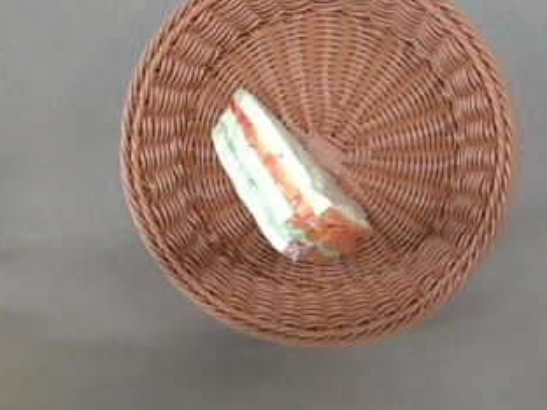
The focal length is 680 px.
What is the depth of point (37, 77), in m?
0.55
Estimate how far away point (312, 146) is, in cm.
53.9
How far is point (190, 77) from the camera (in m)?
0.52
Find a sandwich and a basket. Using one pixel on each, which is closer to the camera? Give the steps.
Sandwich: at (284, 176), depth ~ 45.9 cm
Basket: at (319, 144), depth ~ 53.9 cm
Comparison: 45.9 < 53.9
Closer: sandwich
